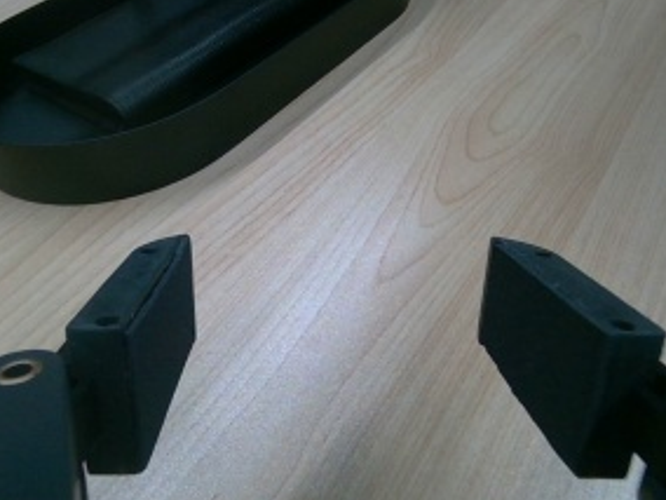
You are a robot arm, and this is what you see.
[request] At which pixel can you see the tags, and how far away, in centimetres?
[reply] Not in frame
[request] What distance separates the point at (298, 414) from the camera in centimetres? Round it. Digits only.
[reply] 15
[request] the depth at the point at (78, 24) in centimetres? Round it. Digits only.
[reply] 28
[request] Measure how far the tray at (158, 149) and the point at (559, 191) are from each other. [centimetres] Round it. Digits only.
[reply] 16
